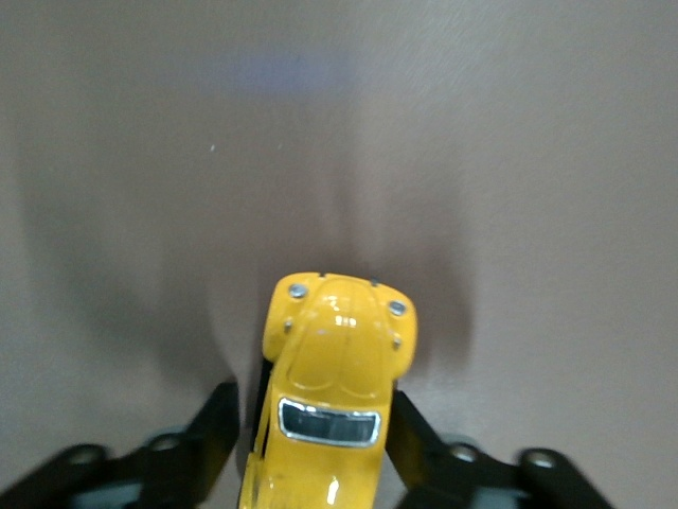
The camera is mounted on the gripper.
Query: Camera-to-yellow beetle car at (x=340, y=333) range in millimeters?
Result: 113 mm.
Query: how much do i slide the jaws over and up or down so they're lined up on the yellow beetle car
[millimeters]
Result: 10 mm to the right, then 44 mm up.
